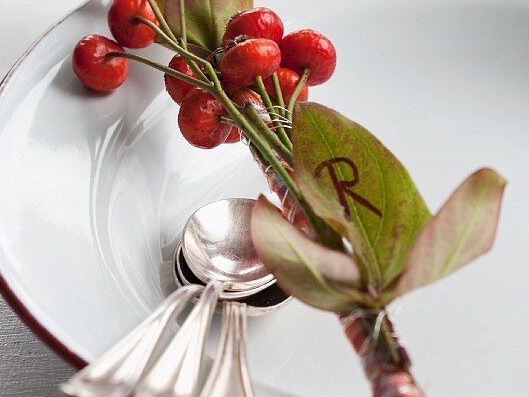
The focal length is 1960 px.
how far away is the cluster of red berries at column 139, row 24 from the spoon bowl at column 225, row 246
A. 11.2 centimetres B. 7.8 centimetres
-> B. 7.8 centimetres
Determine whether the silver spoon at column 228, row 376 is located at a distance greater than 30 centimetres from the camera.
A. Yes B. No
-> A. Yes
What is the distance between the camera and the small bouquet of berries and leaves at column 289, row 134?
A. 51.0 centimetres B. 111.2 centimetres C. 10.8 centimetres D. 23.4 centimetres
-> A. 51.0 centimetres
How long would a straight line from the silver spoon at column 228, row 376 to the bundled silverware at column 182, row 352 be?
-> 1.3 centimetres
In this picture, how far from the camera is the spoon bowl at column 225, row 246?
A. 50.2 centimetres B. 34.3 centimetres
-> A. 50.2 centimetres
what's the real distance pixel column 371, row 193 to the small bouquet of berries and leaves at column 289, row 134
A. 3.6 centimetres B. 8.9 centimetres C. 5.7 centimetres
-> A. 3.6 centimetres
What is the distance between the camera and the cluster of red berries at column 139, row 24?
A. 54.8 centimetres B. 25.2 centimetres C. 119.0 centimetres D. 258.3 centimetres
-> A. 54.8 centimetres
